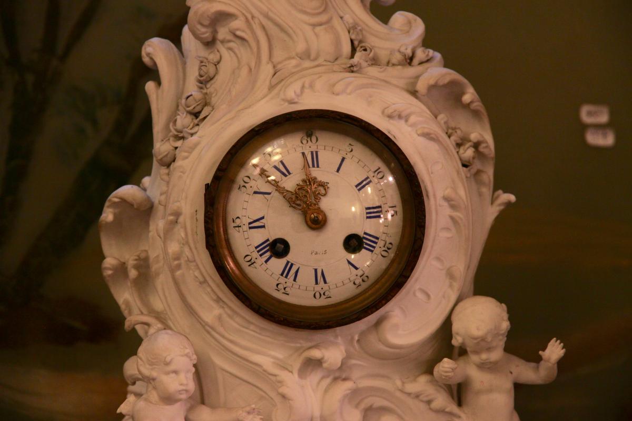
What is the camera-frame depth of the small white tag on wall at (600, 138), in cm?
297.9
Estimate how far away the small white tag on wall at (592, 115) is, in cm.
298.4
